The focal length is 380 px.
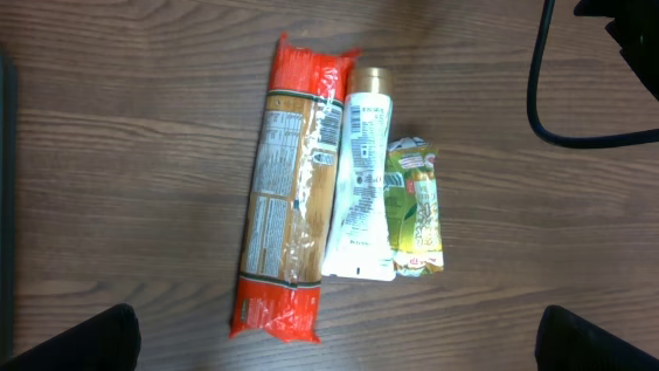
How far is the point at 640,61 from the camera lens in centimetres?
19.2

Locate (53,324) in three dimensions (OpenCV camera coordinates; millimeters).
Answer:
(-265, 134, 360)

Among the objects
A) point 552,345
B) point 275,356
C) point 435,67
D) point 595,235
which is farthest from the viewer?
point 595,235

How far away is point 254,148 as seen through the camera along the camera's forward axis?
39.5 centimetres

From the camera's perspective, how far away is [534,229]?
0.452 metres

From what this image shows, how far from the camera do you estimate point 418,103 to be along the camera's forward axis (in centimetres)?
42.7

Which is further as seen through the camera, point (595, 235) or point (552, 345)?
point (595, 235)

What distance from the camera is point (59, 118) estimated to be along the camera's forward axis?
0.363 meters

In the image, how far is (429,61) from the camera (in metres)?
0.430

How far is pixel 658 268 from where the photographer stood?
1.579 feet

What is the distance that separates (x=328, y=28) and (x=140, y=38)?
19.0cm

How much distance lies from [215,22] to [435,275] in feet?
1.181

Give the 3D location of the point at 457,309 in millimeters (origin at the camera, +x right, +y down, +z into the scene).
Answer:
(148, 143, 433)

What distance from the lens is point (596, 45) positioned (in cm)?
46.9

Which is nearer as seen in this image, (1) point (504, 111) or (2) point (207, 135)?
(2) point (207, 135)

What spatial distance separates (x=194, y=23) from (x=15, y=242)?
271 mm

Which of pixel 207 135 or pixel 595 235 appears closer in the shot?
pixel 207 135

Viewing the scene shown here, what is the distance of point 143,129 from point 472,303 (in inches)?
15.95

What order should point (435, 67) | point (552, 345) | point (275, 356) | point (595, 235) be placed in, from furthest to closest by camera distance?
1. point (595, 235)
2. point (435, 67)
3. point (275, 356)
4. point (552, 345)

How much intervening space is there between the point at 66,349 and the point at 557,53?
54.3cm

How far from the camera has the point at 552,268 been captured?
0.455m

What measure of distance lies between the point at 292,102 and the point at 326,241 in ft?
0.464

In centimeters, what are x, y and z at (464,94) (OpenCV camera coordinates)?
(15.5, -10.5, 43.7)
